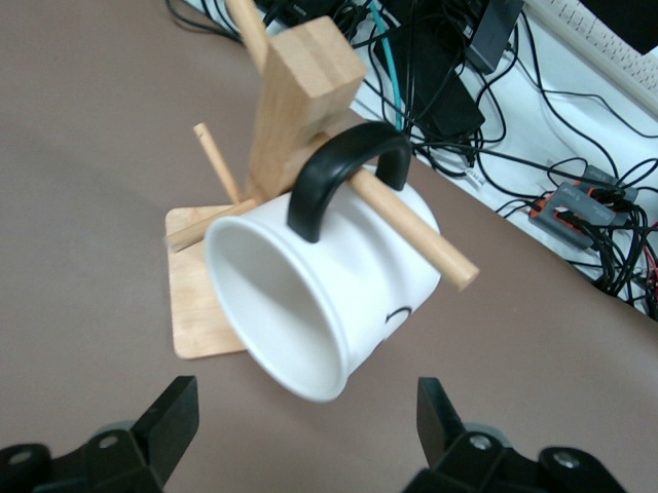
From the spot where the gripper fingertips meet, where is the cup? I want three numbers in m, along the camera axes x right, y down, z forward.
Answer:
[0.019, -0.053, -0.004]
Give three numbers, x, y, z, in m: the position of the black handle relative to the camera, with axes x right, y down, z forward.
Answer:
[0.008, -0.037, 0.144]
